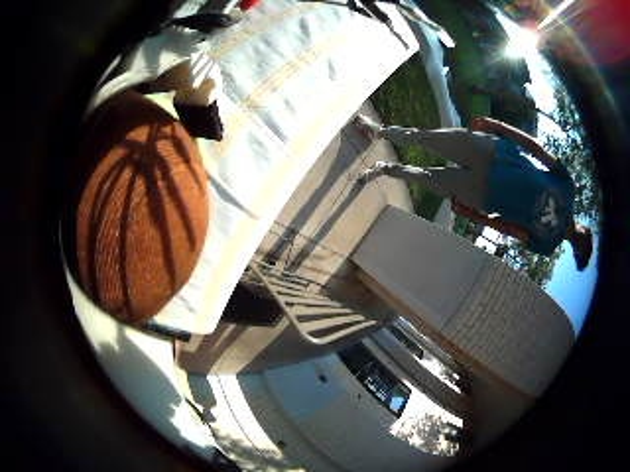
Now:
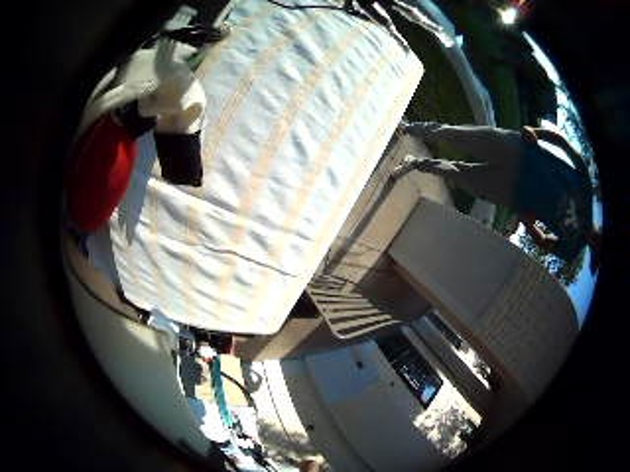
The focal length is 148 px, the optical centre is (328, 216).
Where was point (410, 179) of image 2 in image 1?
[378, 185]
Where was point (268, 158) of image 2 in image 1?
[268, 24]
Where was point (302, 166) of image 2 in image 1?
[300, 43]
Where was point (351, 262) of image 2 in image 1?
[313, 266]
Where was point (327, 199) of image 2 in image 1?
[320, 92]
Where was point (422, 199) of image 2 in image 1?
[388, 206]
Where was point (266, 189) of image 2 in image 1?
[249, 47]
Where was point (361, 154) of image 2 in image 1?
[362, 69]
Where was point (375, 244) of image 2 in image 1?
[338, 249]
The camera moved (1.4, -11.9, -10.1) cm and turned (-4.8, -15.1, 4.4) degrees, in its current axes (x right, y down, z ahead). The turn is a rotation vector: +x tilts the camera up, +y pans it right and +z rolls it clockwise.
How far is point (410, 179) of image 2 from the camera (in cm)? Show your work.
In image 1: (378, 185)
Lens distortion: too large to triangulate
Depth by eye ~ 131.6 cm
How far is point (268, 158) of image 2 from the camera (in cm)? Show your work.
In image 1: (268, 24)
Lens distortion: too large to triangulate
Depth by eye ~ 16.2 cm
